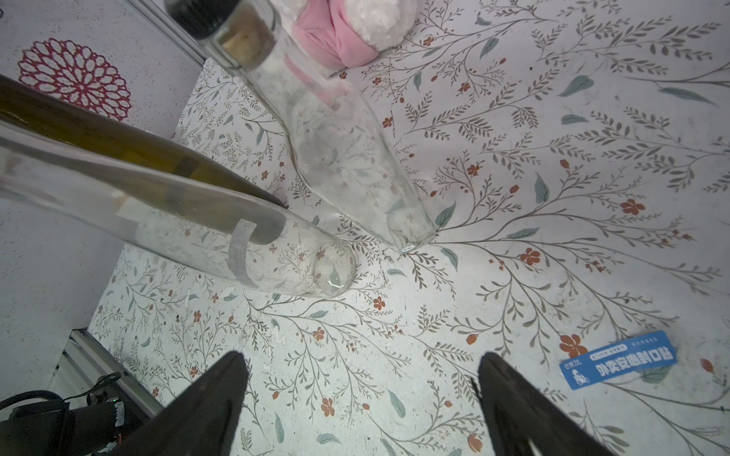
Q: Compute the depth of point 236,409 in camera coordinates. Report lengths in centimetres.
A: approx. 9.2cm
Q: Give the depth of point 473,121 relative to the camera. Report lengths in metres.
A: approx. 0.320m
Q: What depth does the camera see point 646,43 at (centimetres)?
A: approx. 26.3cm
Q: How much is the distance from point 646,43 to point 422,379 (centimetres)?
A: approx. 39.7cm
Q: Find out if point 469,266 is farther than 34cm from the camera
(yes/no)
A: no
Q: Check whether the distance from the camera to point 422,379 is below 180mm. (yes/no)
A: no
